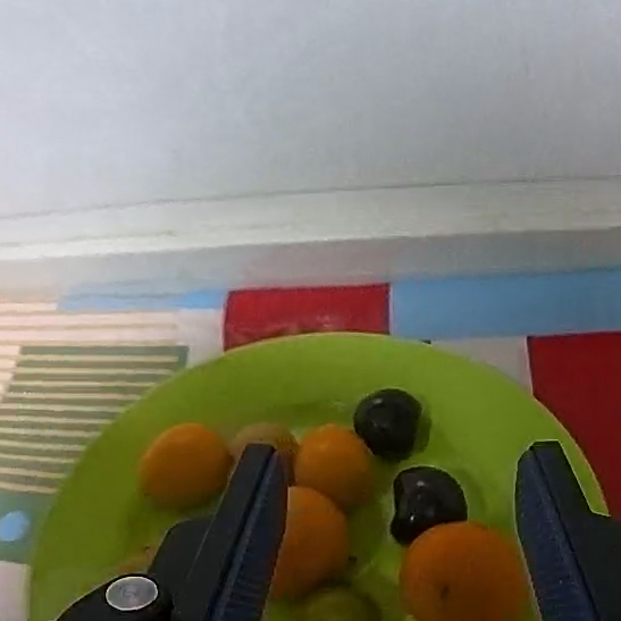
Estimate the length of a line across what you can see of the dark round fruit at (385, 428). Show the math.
Actual size ≈ 2.9 cm
Edge pixels: (381, 459), (391, 388)
Apparent size = √((391 - 381)² + (459 - 388)²) = 72 px
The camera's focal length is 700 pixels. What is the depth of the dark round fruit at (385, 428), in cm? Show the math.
Distance = focal length × actual size / apparent size = 700 × 2.9 / 72 = 28.2 cm
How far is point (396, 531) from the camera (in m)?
0.24
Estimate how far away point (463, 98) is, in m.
0.32
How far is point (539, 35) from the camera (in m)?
0.29
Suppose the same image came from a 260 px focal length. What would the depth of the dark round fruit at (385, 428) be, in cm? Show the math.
Distance = focal length × actual size / apparent size = 260 × 2.9 / 72 = 10.5 cm
